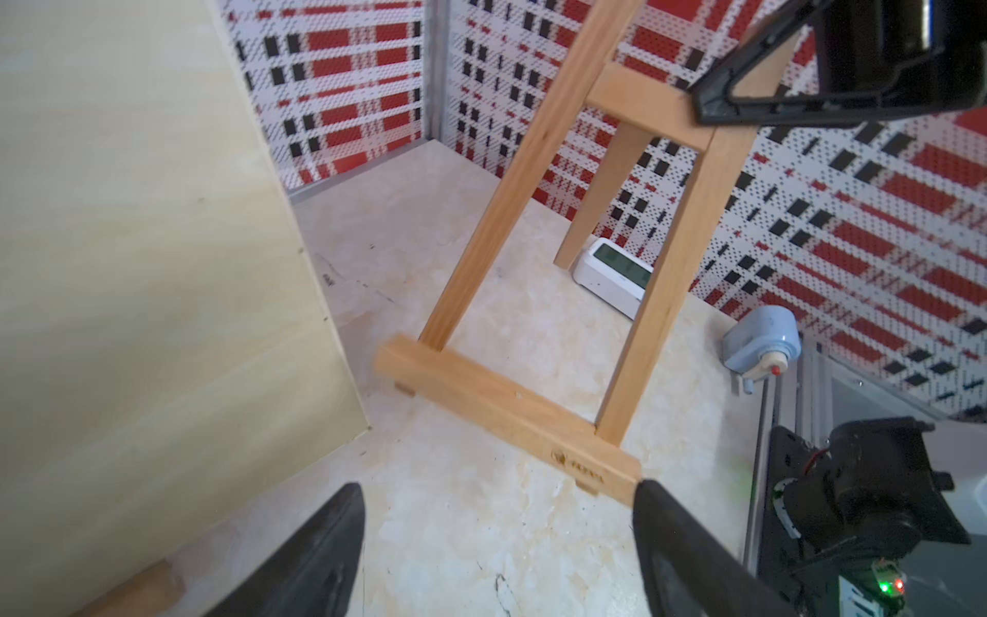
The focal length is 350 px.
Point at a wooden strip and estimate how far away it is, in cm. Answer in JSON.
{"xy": [536, 425], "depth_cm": 22.1}
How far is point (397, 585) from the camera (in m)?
0.285
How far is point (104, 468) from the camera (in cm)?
19.4
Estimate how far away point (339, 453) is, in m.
0.335
